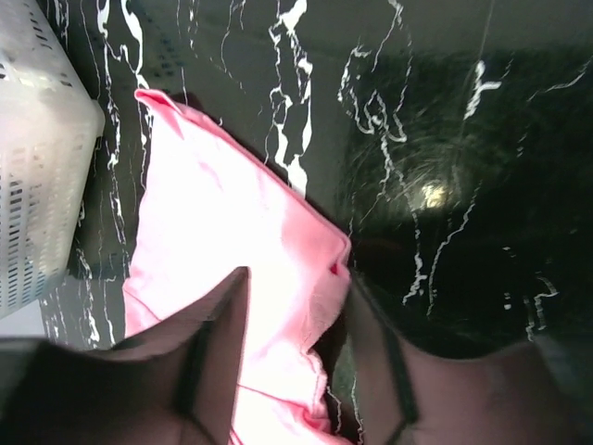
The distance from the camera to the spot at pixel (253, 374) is 8.2 inches.
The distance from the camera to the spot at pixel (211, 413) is 3.4 inches.
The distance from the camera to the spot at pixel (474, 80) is 4.3 inches.
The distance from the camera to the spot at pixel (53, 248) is 14.2 inches.
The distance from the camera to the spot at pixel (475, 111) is 4.4 inches.
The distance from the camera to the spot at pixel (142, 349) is 2.6 inches.
